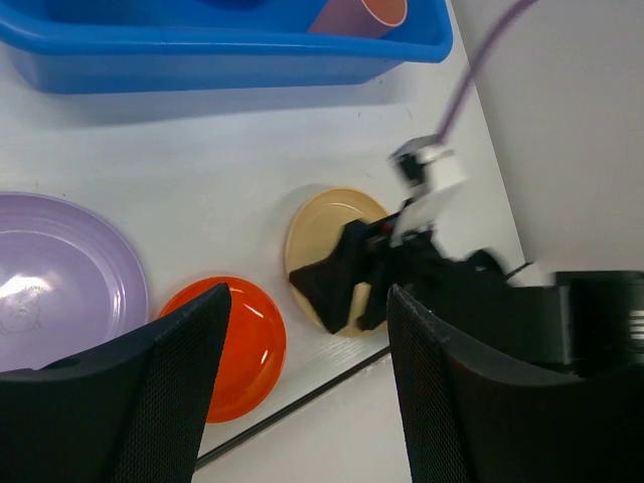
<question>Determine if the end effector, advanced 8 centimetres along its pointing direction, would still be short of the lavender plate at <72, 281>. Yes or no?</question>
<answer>yes</answer>
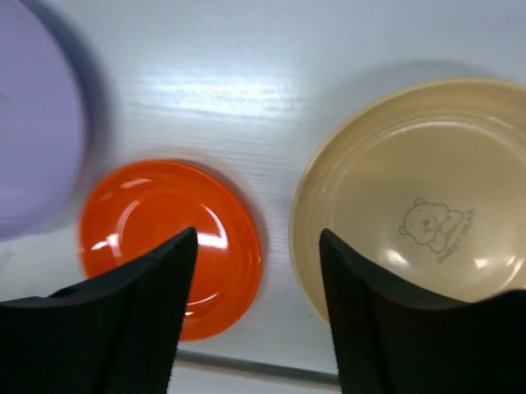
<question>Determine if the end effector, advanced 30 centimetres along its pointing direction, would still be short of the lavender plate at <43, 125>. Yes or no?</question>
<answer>no</answer>
